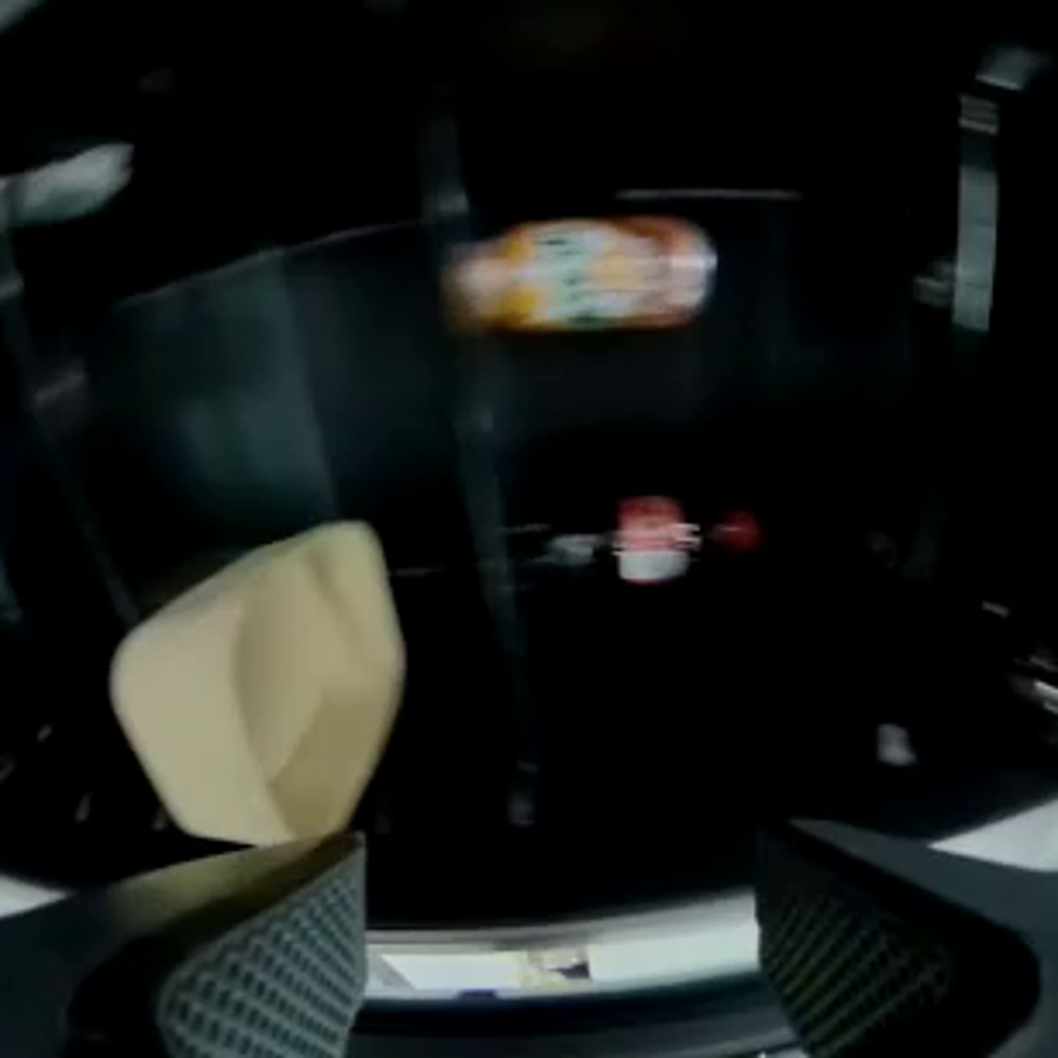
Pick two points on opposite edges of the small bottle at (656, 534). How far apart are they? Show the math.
True size ≈ 5.9 cm
Endpoints: (656, 497), (656, 584)
Size in pixels = 584 − 497 = 87 px
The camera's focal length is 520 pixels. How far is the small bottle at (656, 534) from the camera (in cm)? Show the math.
Depth = focal length × true size ÷ size in pixels = 520 × 5.9 ÷ 87 = 35.3 cm
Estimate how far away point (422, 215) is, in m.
0.292
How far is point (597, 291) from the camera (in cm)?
27.6
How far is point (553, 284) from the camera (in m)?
0.275
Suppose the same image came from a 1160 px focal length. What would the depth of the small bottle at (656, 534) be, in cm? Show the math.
Depth = focal length × true size ÷ size in pixels = 1160 × 5.9 ÷ 87 = 78.7 cm
